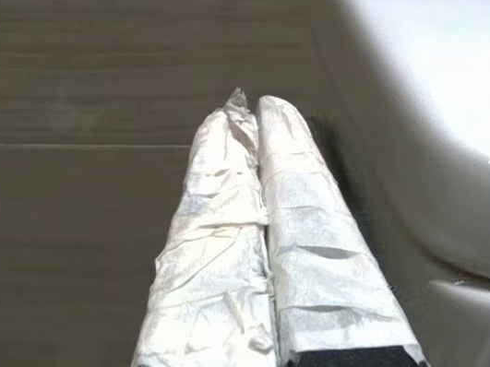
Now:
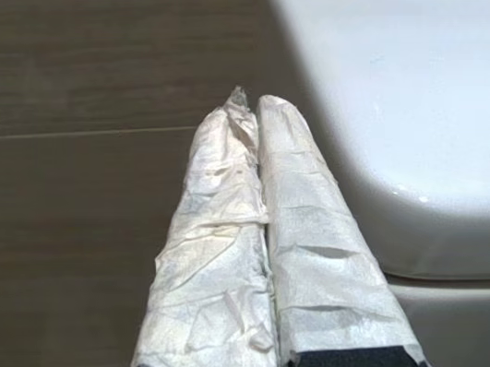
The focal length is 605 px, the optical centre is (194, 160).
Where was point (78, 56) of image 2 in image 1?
[107, 61]
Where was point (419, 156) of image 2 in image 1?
out of view
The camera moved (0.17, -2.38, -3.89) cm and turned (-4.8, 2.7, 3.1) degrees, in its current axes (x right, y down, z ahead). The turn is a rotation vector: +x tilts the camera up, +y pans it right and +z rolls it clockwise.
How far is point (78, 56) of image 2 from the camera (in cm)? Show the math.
In image 1: (107, 61)
Lens distortion: small
Corrected for the turn = (107, 61) rotated by (4.8, -2.7, -3.1) degrees = (69, 13)
Parallax in y = 13 − 56 = -43 px
Pixels from centre = 13 − 160 = -147 px
Depth = (focal length × move down − pixels from centre × move ahead) ÷ parallax = (605 × (-2.38) − (-147) × (-3.89)) ÷ (-43) = (-1439.9 − 571.83) ÷ (-43) = -2011.73 ÷ (-43) = 46.8 cm
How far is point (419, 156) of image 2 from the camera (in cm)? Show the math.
In image 1: out of view, so can't triangulate
Depth by eye ≈ 18.9 cm
